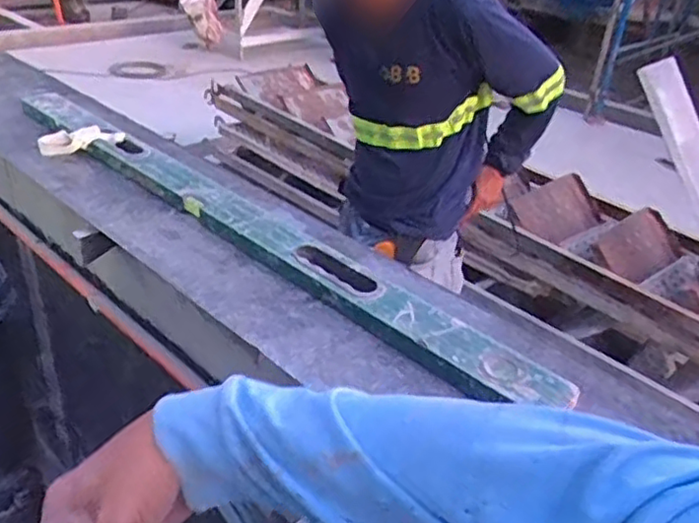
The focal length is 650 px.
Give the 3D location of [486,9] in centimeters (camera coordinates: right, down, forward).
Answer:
(29.2, -53.8, 138.6)

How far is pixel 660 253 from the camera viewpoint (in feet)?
7.024

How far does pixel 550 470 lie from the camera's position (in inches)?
11.90

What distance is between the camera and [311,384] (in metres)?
0.587

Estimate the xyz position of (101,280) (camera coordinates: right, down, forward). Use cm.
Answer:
(-36.4, 2.7, 95.2)

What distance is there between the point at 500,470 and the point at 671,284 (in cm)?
188.2

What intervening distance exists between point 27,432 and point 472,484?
5.398 ft

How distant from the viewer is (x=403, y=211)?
5.120 ft

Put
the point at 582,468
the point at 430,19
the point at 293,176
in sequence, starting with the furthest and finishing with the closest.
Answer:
the point at 293,176 > the point at 430,19 > the point at 582,468

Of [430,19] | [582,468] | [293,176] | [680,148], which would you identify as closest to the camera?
[582,468]

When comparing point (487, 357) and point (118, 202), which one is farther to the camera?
point (118, 202)

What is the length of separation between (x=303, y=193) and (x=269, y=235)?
2131 mm

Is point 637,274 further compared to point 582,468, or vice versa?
point 637,274

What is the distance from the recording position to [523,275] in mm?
2191

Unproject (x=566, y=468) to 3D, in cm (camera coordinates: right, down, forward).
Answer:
(10.0, 9.6, 30.0)

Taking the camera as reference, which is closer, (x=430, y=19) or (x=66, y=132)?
(x=66, y=132)

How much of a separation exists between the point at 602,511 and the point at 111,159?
2.813 feet

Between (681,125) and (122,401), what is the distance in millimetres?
1759

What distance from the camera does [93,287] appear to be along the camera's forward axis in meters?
0.966

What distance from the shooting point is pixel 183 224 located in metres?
0.829

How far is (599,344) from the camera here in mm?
2214

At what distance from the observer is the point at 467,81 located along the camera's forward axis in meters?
1.385

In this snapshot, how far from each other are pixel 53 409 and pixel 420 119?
1054 mm
